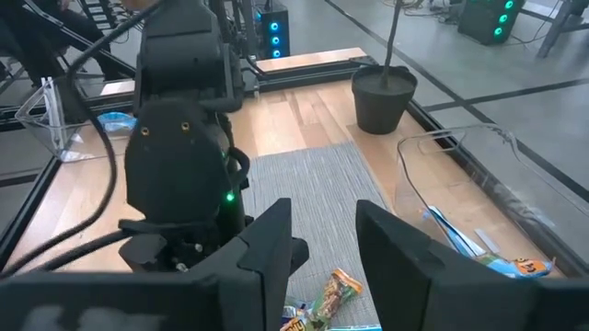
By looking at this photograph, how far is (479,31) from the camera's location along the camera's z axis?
3.009 meters

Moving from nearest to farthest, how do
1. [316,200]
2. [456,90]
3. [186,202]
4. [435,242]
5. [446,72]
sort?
[435,242] < [186,202] < [316,200] < [456,90] < [446,72]

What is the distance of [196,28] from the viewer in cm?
19.6

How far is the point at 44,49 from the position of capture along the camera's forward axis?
57.7 centimetres

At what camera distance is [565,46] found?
288.8cm

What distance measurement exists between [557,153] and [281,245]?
236.5cm

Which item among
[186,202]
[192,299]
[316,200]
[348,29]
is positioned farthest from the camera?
[348,29]

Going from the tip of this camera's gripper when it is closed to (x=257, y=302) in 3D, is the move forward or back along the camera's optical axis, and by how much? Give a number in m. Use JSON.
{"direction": "back", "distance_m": 0.055}

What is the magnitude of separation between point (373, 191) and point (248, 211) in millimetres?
199

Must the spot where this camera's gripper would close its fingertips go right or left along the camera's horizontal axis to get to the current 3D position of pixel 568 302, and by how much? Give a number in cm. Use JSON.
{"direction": "right", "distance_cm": 2.2}

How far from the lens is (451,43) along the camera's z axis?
122.13 inches

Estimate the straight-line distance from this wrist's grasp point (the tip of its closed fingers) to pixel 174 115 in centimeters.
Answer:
11.5

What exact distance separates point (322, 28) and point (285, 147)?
3297 millimetres

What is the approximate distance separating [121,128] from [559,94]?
2.969 metres

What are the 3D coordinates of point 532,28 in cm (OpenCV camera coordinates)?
(233.6, -132.2, 289.9)

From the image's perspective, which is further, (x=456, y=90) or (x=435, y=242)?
(x=456, y=90)

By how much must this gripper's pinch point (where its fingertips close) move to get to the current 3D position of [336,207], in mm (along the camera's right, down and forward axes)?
(54, 48, 350)

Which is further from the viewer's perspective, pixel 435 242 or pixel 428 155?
pixel 428 155

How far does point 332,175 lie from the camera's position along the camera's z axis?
51.1 centimetres

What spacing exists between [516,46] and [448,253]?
150.58 inches

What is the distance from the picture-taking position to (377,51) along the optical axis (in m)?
2.920

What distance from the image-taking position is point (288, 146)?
57.5cm

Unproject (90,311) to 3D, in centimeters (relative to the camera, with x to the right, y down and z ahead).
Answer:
(-2.4, 1.7, 3.4)

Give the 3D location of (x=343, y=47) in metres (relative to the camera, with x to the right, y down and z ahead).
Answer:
(0.500, -1.173, 2.999)

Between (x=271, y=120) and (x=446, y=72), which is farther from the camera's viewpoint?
(x=446, y=72)

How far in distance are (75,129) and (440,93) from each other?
2431 mm

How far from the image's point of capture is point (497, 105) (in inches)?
87.01
